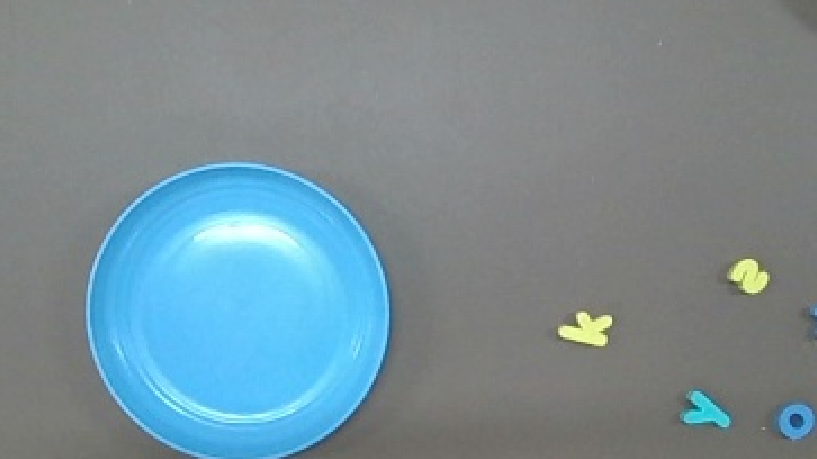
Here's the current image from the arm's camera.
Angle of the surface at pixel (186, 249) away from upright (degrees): 86
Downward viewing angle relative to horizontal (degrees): 85
